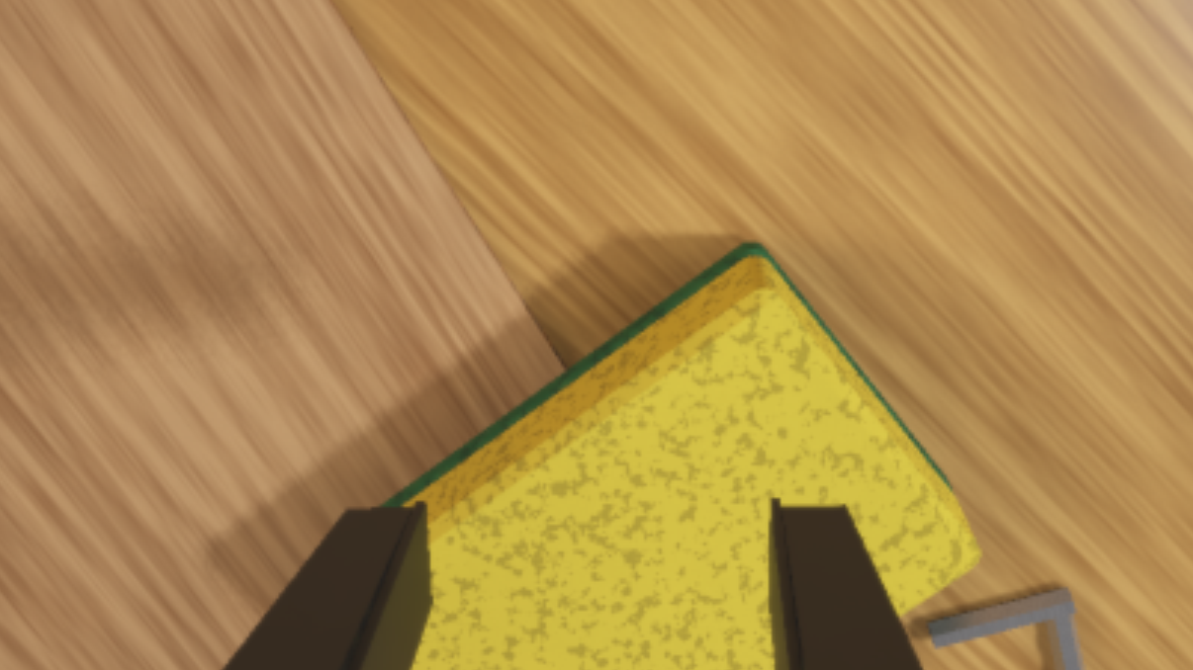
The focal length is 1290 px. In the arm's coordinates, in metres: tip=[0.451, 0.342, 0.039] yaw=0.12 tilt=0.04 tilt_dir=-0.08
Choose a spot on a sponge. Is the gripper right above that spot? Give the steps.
Sponge: at (651, 546)
Where the gripper would land: (613, 278)
Offset right in the image ~ 0.006 m
Offset up in the image ~ -0.034 m
Image right, in the arm's axes = (cos(yaw), sin(yaw)) = (cos(0.12), sin(0.12)) = (0.993, 0.120)
Image up, in the arm's axes = (-sin(yaw), cos(yaw)) = (-0.120, 0.993)
Move = offset right * image right + offset up * image up = 0.006 * (0.993, 0.120) + (-0.034) * (-0.120, 0.993) = (0.010, -0.033) m
Target = tip + move = (0.451, 0.342) + (0.010, -0.033) = (0.461, 0.309) m
Length of the move = sqrt(0.010**2 + (-0.033)**2) = 0.034 m
Lined up (within 0.02 m)? 0.034 >= 0.02, so no
